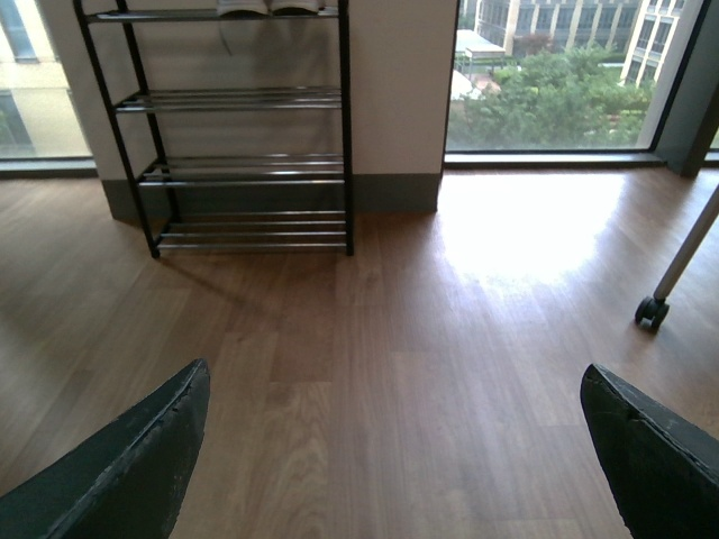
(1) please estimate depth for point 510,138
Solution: Around 151 cm
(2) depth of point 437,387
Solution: Around 75 cm
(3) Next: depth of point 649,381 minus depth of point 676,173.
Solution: Around -76 cm
